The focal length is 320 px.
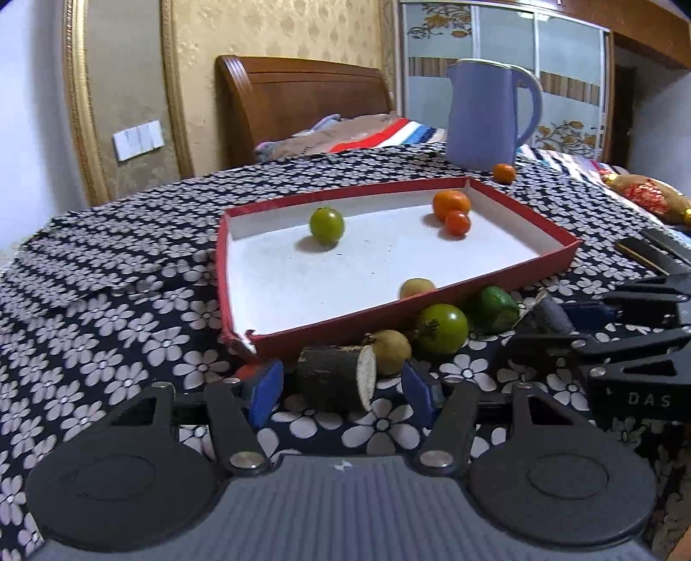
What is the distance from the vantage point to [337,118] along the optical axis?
1604mm

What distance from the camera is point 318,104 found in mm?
1508

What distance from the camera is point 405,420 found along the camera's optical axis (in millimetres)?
153

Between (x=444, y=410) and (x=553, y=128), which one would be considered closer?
(x=444, y=410)

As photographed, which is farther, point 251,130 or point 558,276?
point 251,130

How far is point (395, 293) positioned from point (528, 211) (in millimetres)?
203

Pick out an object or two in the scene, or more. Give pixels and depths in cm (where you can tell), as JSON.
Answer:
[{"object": "tan fruit", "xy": [389, 352], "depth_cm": 18.1}, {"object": "green lime", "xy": [497, 309], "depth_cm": 20.4}, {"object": "flowered cloth", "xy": [108, 345], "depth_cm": 20.6}, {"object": "green tomato", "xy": [443, 328], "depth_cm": 18.5}, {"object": "small red tomato", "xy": [248, 370]}]

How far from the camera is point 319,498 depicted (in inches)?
1.95

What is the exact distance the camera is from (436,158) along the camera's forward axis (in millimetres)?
625

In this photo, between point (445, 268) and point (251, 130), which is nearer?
point (445, 268)

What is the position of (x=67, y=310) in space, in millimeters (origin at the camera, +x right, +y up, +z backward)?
(-283, -25, -243)

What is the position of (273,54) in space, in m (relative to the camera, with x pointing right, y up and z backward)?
(-0.332, 1.129, -1.247)

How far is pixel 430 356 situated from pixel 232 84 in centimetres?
124.8

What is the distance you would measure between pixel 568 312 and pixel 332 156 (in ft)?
1.80

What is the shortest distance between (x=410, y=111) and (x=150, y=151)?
10.458 ft

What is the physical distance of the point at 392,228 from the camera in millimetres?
339

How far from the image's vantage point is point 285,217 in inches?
13.20

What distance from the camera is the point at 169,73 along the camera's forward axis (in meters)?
0.77
